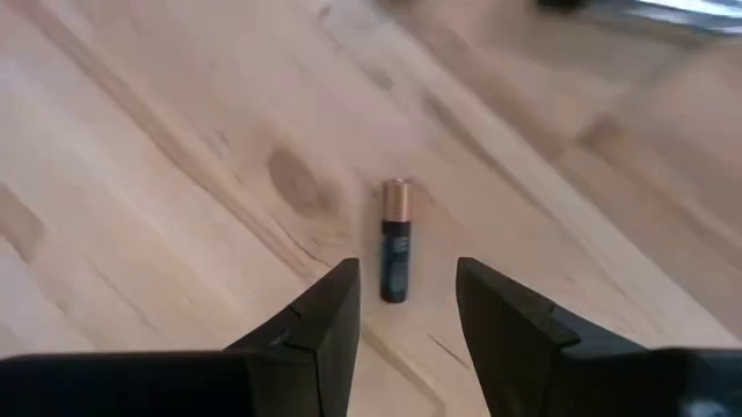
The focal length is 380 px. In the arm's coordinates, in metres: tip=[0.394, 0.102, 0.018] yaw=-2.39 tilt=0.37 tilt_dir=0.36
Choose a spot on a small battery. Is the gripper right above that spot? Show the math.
Small battery: at (394, 242)
Going straight down, the gripper lands at: (431, 247)
Error right in the image ≈ -0.012 m
Error up in the image ≈ 0.002 m
Image right, in the arm's axes = (cos(yaw), sin(yaw)) = (cos(-2.39), sin(-2.39)) = (-0.731, -0.683)
Image up, in the arm's axes = (-sin(yaw), cos(yaw)) = (0.683, -0.731)
Move = error right × image right + error up × image up = -0.012 × (-0.731, -0.683) + 0.002 × (0.683, -0.731) = (0.010, 0.007) m
New position = tip + move = (0.394, 0.102) + (0.010, 0.007) = (0.404, 0.109) m
Length of the move = √(0.010² + 0.007²) = 0.012 m
Lined up (within 0.02 m)? 0.012 < 0.02, so yes
